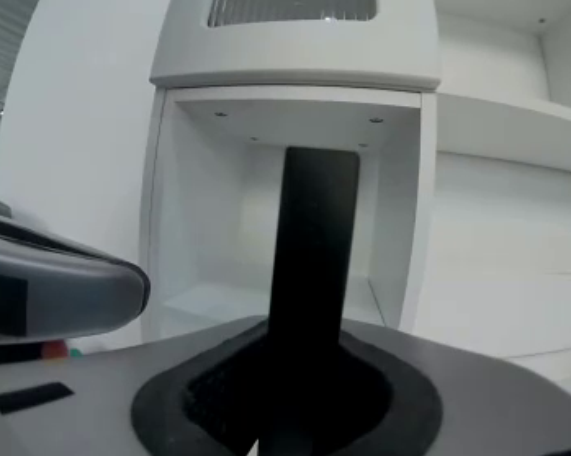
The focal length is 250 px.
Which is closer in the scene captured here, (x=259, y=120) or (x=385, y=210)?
(x=259, y=120)

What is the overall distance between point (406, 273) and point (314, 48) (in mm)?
225

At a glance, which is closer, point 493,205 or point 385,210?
point 385,210

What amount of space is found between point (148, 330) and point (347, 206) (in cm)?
30.3

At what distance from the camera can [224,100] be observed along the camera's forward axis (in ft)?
0.755

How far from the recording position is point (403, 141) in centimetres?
25.0

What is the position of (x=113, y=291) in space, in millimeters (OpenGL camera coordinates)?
(-64, -25, -83)

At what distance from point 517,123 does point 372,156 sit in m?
0.244

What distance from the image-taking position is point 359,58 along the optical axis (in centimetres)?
17.9

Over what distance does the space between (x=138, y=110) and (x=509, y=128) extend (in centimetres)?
74.5

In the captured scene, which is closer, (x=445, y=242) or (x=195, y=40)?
(x=195, y=40)

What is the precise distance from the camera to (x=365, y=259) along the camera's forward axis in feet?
1.452

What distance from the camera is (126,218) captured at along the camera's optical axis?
571 millimetres

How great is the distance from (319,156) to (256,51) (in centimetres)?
19.7

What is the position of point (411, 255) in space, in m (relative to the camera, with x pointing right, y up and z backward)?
(0.112, -0.027, -0.208)

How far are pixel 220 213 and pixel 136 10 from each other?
709mm

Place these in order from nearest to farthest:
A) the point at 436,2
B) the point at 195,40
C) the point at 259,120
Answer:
the point at 195,40, the point at 259,120, the point at 436,2

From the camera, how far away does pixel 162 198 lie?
25.7cm

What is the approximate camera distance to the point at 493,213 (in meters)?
0.396

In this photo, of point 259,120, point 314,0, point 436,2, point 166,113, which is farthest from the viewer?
point 436,2

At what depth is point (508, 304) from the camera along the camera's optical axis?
0.407 metres

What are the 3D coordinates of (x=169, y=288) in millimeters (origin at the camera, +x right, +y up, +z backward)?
(-139, -75, -285)

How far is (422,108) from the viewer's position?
189 mm
